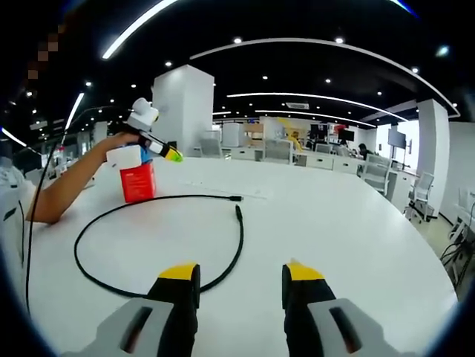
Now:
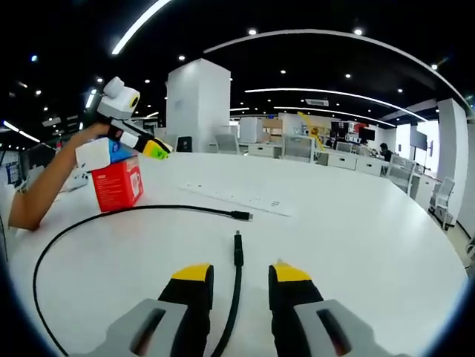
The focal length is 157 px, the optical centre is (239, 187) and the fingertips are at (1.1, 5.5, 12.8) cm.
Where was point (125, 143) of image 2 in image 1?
[152, 149]
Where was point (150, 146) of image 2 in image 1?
[171, 152]
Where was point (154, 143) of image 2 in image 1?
[172, 150]
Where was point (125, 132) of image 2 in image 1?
[153, 142]
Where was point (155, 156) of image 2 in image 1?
[174, 160]
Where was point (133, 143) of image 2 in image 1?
[159, 150]
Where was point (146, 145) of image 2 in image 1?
[168, 152]
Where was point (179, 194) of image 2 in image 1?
[188, 188]
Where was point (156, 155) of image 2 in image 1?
[175, 159]
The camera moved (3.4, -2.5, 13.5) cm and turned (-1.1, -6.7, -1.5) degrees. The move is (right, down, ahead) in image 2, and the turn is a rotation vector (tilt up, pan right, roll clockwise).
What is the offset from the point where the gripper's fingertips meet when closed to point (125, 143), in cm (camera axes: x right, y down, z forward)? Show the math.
Same point in image 1: (152, 149)
Lens distortion: too large to triangulate
Depth ≈ 21.5 cm
Right of the camera ≈ -19.9 cm
Down from the camera ≈ -7.8 cm
From the fingertips = (right, down, depth) - fingertips = (-19.9, -7.8, 21.5) - (1.1, 5.5, 12.8) = (-21.0, -13.3, 8.7) cm
Between the fingers? no
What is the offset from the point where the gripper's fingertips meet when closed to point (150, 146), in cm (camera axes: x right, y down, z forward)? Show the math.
Same point in image 1: (171, 152)
Lens distortion: too large to triangulate
Depth ≈ 24.2 cm
Right of the camera ≈ -15.9 cm
Down from the camera ≈ -7.5 cm
From the fingertips = (right, down, depth) - fingertips = (-15.9, -7.5, 24.2) - (1.1, 5.5, 12.8) = (-17.0, -13.0, 11.4) cm
Between the fingers? no
